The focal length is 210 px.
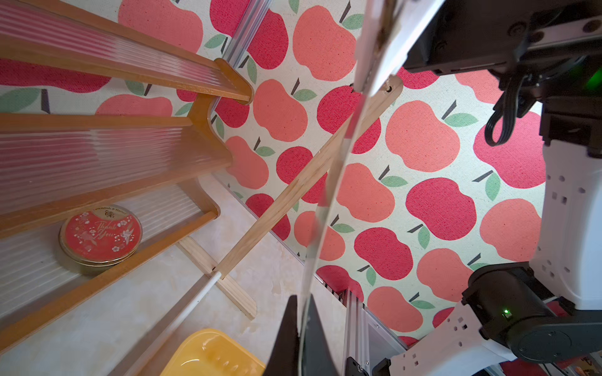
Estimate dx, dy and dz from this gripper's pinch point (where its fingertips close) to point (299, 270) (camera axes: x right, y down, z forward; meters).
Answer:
(0.006, 0.190, 0.533)

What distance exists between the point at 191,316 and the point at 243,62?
0.61 meters

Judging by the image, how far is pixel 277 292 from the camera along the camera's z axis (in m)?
0.52

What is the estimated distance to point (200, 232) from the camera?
494mm

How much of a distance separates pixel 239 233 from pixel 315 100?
1.334 ft

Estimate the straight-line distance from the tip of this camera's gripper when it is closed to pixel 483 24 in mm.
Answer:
181

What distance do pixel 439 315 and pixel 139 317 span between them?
2.604ft

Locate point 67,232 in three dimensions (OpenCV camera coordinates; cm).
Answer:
(-32.4, 6.4, 29.7)

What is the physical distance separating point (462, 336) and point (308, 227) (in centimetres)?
45.6

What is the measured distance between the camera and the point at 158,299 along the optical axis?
1.160ft

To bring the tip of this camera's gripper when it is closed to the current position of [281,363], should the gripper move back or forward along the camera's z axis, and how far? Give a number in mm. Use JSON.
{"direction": "back", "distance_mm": 35}

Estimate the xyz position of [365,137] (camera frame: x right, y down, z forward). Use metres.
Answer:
(0.188, -0.121, 0.581)

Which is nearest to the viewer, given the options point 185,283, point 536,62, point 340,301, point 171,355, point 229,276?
point 536,62

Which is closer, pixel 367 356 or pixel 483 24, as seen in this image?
pixel 483 24

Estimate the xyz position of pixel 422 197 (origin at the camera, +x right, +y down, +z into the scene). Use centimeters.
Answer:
(34.7, 3.5, 58.0)

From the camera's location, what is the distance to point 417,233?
0.61 meters

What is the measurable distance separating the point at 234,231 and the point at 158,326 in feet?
0.84

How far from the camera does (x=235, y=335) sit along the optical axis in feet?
1.28

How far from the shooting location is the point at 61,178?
9.31 inches

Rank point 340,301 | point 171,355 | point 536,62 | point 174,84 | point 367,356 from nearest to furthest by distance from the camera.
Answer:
point 536,62, point 174,84, point 171,355, point 367,356, point 340,301

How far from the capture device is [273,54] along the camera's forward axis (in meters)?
0.59

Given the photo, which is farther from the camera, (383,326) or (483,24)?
(383,326)

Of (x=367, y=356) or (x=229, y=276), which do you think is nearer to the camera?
(x=229, y=276)

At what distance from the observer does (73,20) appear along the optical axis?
21.5 cm

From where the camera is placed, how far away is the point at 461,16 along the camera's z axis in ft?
0.42

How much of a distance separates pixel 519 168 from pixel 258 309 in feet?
2.24

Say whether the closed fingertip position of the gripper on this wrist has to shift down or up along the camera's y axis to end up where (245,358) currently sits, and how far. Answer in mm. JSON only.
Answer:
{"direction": "down", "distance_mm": 199}
